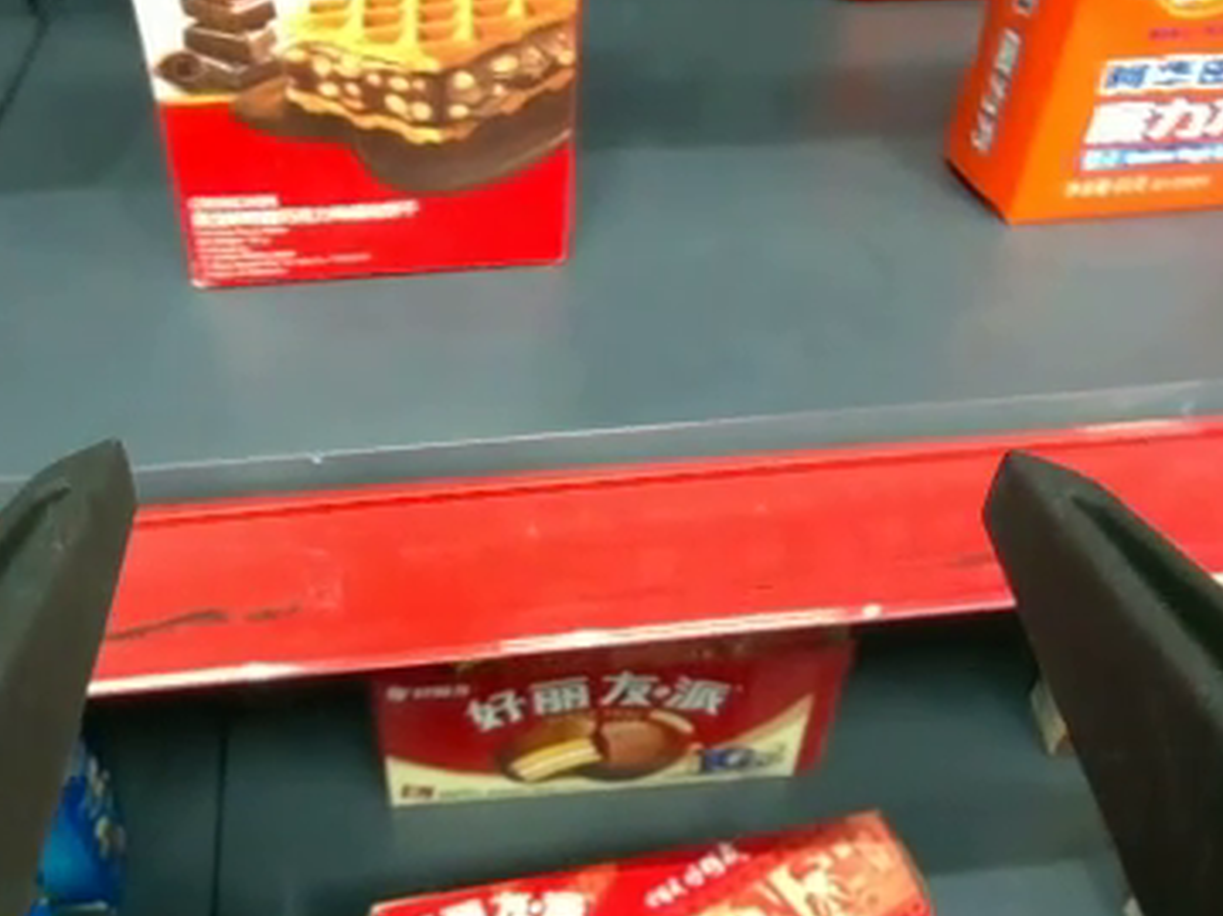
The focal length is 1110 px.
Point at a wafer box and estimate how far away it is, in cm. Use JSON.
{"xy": [352, 25], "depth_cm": 26.7}
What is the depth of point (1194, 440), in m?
0.26
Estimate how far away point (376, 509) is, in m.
0.24
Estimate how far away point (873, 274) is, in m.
0.30
